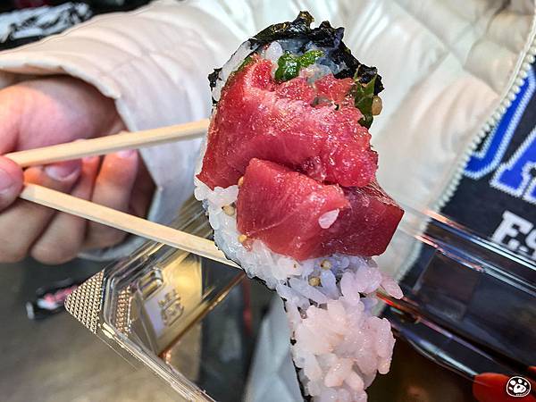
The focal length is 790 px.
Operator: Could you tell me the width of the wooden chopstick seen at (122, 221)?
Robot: about 0.5 cm
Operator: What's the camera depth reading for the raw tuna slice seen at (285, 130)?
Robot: about 21.5 cm
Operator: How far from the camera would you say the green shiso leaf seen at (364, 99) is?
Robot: about 22.0 cm
